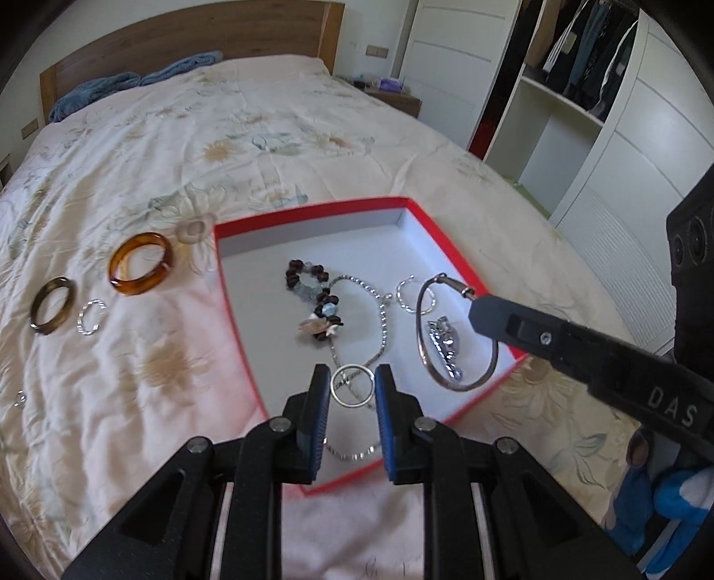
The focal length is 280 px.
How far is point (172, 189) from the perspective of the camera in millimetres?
288

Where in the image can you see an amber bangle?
(142, 263)

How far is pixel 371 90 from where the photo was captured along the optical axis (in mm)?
1272

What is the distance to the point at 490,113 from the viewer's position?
105.8cm

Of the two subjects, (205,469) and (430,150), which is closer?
(205,469)

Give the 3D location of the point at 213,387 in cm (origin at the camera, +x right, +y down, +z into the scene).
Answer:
(-10.1, 6.3, 17.3)

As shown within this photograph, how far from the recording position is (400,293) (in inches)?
9.80

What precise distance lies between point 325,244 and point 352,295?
0.061 metres

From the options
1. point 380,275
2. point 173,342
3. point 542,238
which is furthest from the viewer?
point 542,238

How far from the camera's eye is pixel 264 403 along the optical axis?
17.0 cm

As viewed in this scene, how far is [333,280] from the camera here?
237 millimetres

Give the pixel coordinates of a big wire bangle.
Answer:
(454,333)

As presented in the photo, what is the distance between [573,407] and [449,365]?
157mm

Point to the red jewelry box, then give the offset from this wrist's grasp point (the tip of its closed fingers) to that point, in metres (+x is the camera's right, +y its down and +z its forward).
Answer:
(451, 249), offset (0.095, -0.084, 0.122)

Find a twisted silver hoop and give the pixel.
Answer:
(412, 292)

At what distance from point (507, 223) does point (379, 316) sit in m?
0.256

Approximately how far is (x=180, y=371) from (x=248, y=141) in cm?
39.8

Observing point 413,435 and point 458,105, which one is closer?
point 413,435

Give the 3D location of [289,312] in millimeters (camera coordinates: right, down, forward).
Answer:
(-50, 10, 212)

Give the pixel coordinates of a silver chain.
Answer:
(382, 328)

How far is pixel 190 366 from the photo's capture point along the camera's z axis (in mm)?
177

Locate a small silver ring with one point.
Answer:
(92, 316)

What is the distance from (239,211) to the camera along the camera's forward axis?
270mm
